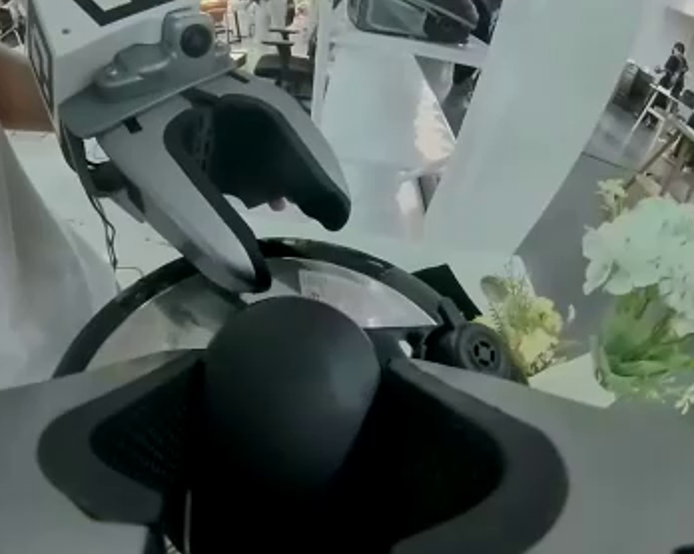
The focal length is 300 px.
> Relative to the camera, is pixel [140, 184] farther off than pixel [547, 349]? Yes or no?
no
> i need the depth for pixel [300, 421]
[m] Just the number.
0.09
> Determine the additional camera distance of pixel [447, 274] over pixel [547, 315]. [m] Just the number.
0.13
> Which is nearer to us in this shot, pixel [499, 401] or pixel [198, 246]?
pixel [499, 401]
